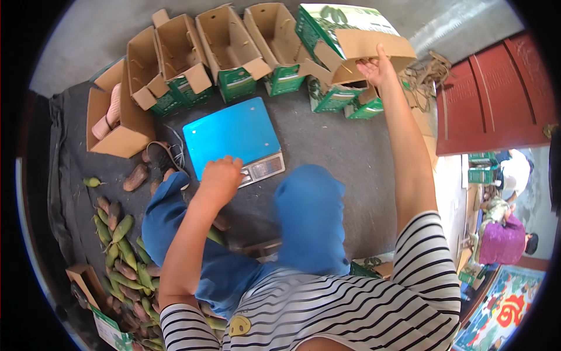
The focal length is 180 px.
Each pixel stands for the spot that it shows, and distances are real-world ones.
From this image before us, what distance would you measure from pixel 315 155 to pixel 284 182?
0.441 m

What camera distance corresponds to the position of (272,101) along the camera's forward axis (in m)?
0.762

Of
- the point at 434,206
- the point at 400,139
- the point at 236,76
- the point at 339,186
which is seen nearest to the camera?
the point at 434,206

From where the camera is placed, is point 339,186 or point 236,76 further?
point 236,76

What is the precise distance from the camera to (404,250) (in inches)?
8.39

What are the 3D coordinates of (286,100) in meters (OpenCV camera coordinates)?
(-0.018, -0.321, 0.774)

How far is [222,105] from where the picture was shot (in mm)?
720

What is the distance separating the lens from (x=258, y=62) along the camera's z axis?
0.483 m

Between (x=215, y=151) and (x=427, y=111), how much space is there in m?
1.390

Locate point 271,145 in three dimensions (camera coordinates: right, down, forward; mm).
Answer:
(-70, -93, 643)

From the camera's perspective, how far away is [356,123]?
823mm

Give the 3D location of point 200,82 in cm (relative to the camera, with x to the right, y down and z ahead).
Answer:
(-29.5, -29.2, 48.2)

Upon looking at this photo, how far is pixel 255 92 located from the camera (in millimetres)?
750

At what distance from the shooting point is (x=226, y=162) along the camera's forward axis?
1.107ft

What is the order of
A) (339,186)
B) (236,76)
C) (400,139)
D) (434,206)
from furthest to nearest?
1. (236,76)
2. (339,186)
3. (400,139)
4. (434,206)

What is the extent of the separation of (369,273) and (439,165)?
0.948m

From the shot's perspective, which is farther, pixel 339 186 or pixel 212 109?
pixel 212 109

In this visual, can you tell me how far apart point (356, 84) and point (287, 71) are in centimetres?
24.3

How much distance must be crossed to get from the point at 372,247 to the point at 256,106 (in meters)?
0.897

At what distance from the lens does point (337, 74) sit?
20.36 inches

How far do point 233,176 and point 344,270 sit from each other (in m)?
0.381

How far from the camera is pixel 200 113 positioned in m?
0.711

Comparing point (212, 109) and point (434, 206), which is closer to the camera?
point (434, 206)
